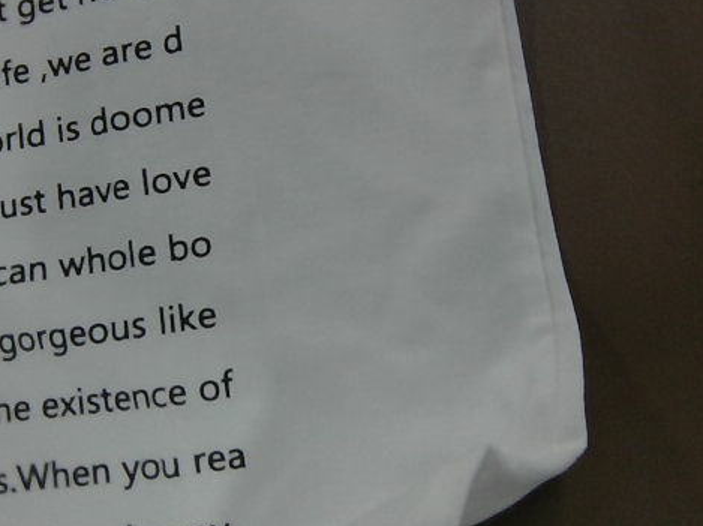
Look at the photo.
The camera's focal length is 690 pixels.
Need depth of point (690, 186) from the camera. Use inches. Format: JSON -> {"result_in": 8.0}
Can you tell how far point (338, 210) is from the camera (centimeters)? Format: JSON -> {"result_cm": 21.5}
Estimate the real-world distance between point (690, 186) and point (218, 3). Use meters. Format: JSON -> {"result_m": 0.156}
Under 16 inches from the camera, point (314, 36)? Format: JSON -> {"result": true}
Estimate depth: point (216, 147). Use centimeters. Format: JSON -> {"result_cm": 22.0}
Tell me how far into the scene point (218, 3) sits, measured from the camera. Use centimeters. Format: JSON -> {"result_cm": 22.0}
